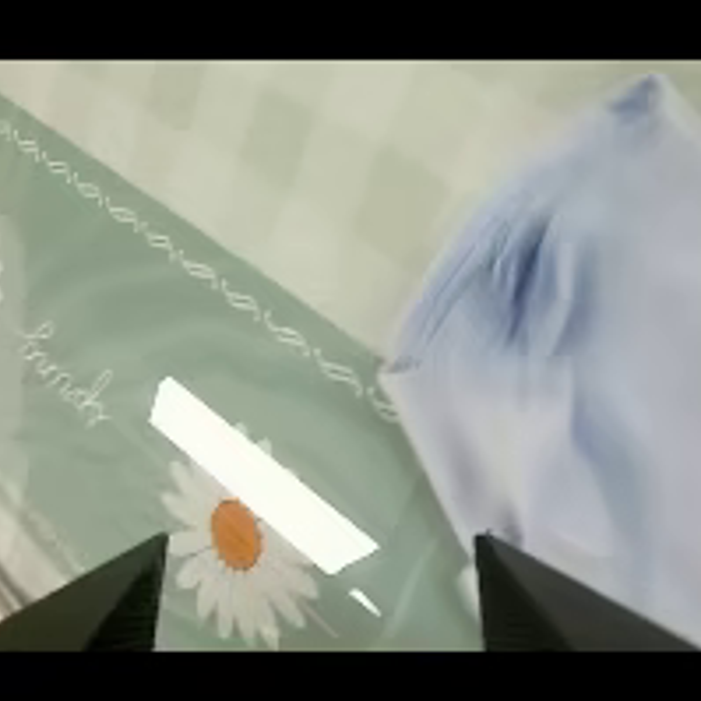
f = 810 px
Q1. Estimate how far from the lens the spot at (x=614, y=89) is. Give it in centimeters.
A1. 28.8 centimeters

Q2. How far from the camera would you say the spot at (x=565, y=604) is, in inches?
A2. 5.9 inches

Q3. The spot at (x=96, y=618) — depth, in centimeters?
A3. 14.2 centimeters

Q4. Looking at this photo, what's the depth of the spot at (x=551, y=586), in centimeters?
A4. 16.0 centimeters

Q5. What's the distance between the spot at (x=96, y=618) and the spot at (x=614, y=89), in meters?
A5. 0.243 meters

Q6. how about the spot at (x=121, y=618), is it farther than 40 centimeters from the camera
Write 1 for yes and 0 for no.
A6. 0

